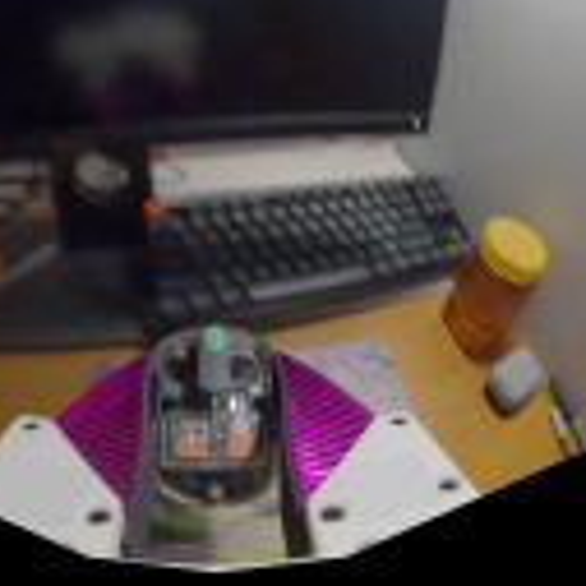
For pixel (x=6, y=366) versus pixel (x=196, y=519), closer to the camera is pixel (x=196, y=519).
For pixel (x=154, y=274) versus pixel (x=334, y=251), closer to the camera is pixel (x=154, y=274).
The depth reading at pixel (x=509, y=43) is 12.3 inches.
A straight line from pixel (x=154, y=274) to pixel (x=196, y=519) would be 8.0 inches long.
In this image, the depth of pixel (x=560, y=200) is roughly 12.8 inches.
